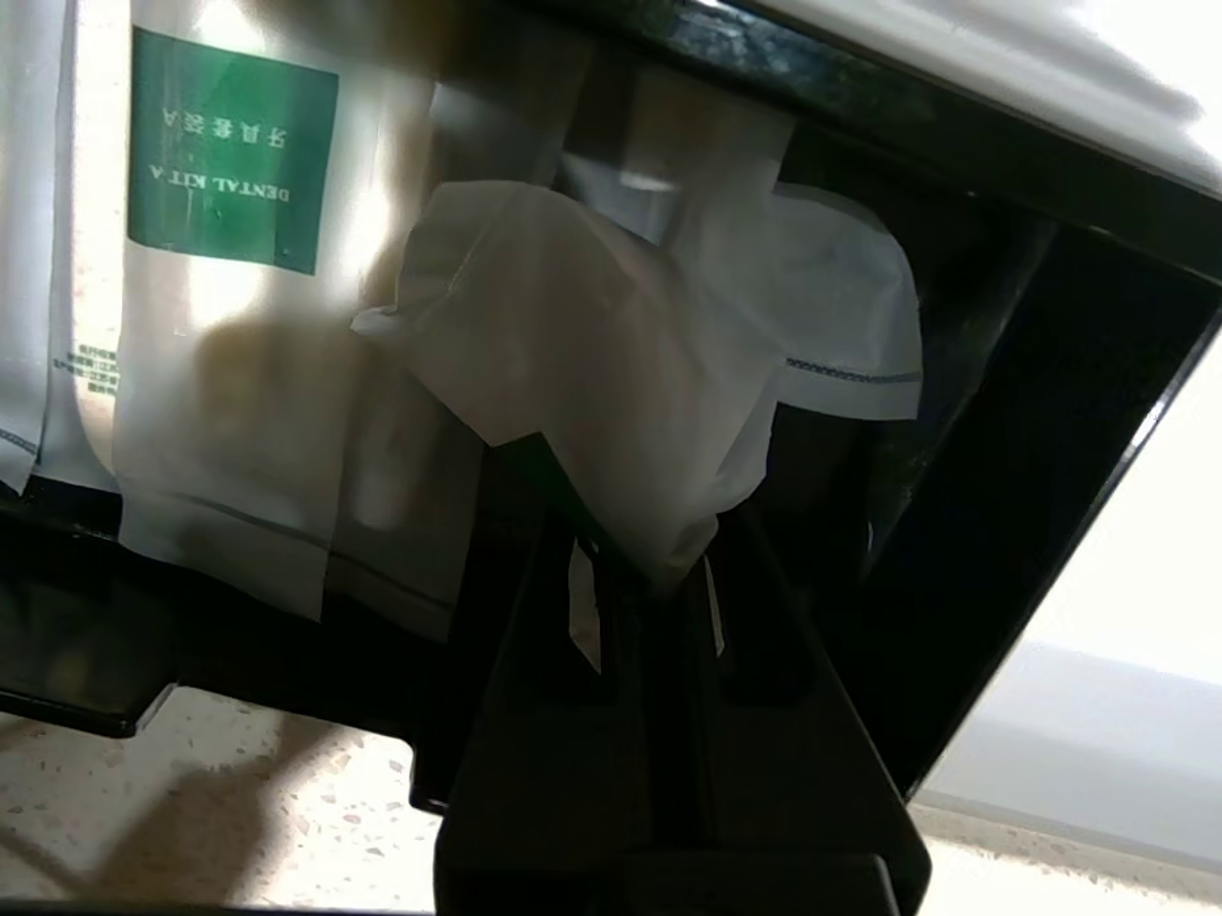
The green label seen at 232,113 width, in inches? 1.0 inches
